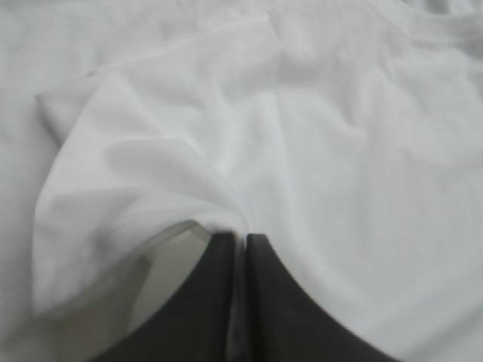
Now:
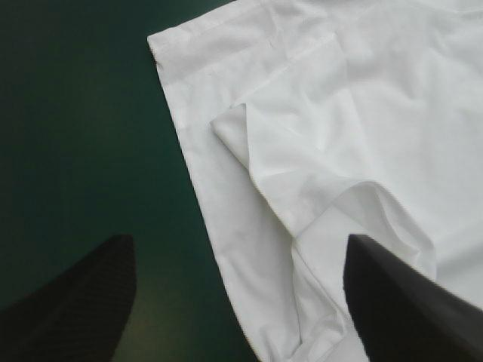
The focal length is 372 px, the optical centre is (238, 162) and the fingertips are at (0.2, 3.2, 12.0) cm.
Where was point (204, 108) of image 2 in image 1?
[40, 66]
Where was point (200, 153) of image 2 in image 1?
[10, 142]
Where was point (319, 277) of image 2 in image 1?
out of view
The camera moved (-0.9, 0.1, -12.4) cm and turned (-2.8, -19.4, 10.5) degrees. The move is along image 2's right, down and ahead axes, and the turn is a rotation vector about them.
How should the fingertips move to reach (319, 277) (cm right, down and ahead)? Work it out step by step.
Same point in image 1: out of view, so can't triangulate
Depth by eye ≈ 28.3 cm
Right of the camera = (x - centre x) · depth / focal length = (319 - 238) · 28.3 / 372 = 6.2 cm
Down from the camera = (y - centre y) · depth / focal length = (277 - 162) · 28.3 / 372 = 8.7 cm
Offset = (right, down, depth) - fingertips = (6.2, 8.7, 28.3) - (0.2, 3.2, 12.0) = (6.0, 5.5, 16.3) cm
Would closing now pinch that exact spot? no
